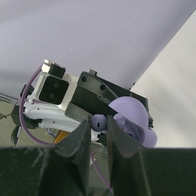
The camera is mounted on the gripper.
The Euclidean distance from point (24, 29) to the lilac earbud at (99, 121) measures 620 millimeters.
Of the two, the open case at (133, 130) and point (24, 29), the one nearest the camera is the open case at (133, 130).
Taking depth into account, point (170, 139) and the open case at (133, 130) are 370 millimeters apart.
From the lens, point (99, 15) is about 617 millimeters away.
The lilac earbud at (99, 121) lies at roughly 140 millimeters from the camera.
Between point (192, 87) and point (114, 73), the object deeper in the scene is point (114, 73).
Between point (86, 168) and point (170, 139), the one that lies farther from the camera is point (170, 139).
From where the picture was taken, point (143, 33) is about 677 millimeters away.
